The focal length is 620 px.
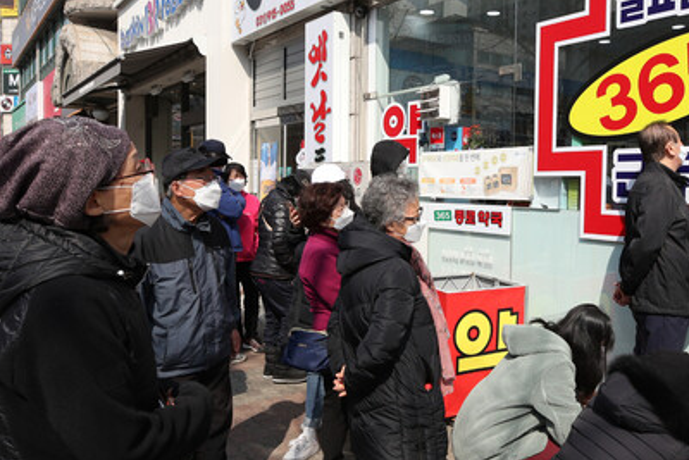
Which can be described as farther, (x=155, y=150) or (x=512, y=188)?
(x=155, y=150)

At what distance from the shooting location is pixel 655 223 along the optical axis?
3404 mm

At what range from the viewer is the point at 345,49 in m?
7.53

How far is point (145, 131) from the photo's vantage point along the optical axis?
1651 centimetres

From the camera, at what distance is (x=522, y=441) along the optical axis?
9.77 feet

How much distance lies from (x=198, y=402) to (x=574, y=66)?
13.6ft

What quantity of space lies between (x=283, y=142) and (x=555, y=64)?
18.2ft

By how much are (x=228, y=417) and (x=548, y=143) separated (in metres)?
3.21

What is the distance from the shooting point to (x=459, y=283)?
5296 millimetres

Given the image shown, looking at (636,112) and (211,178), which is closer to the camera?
(211,178)

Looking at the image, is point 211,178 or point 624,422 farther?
point 211,178

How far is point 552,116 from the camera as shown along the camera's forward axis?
485 centimetres

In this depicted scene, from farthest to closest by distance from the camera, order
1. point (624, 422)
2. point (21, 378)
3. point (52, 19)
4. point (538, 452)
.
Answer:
point (52, 19) > point (538, 452) > point (624, 422) > point (21, 378)

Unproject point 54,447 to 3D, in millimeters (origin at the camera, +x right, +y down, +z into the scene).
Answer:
(-610, 460, 1413)

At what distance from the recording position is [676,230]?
345 cm

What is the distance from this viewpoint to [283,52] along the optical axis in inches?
373

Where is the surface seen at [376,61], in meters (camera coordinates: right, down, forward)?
(0.39, -2.02, 7.39)

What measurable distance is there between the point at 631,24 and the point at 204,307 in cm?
346

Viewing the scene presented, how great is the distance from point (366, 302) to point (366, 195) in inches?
20.1

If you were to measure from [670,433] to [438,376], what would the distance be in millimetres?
1029

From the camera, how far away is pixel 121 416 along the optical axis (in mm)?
1344

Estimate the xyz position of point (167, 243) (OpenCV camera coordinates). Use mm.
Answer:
(-804, 61, 2983)

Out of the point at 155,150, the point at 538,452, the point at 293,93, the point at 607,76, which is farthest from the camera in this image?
the point at 155,150
